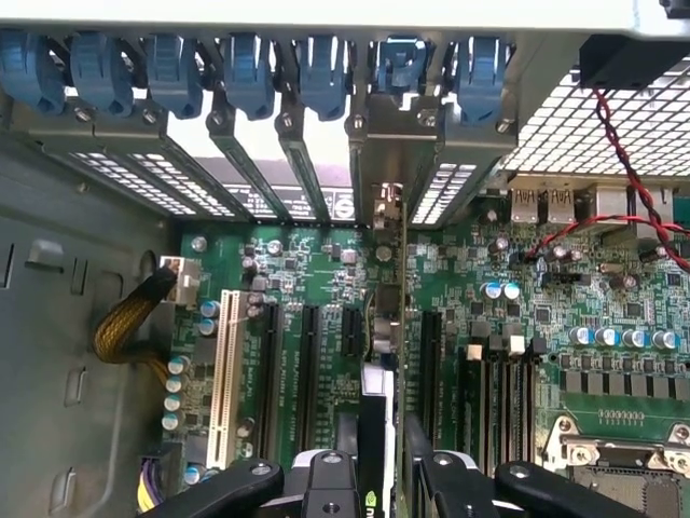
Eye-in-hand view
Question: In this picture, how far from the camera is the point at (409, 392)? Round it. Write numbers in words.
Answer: twenty-one centimetres

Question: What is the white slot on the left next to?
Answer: The white slot is next to a black expansion slot on the circuit board.

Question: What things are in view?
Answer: A green motherboard, a graphics card, blue clips, metal slot covers, expansion slots, cables, a metal case and black gripper fingers are in view.

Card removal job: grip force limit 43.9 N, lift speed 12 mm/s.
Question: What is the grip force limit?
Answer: The grip force limit is 43.9 N.

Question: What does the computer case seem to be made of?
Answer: Grey metal

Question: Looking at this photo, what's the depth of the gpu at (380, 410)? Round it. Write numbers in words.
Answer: fourteen centimetres

